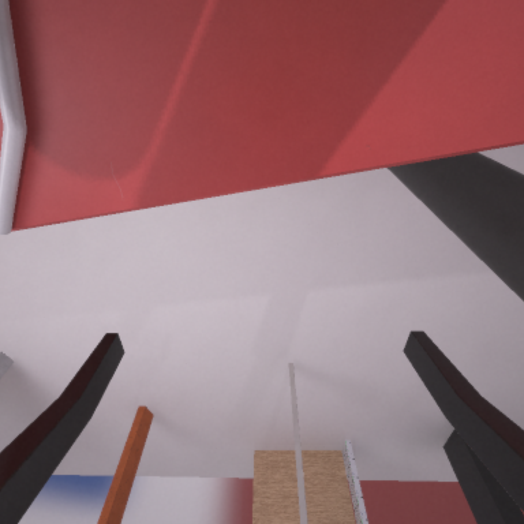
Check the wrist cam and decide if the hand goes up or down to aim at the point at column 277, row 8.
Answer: Up.
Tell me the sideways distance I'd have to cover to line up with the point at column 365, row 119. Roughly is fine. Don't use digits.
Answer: Right thirty-one millimetres.
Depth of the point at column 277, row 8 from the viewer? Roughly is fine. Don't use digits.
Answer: Seventy-one millimetres.
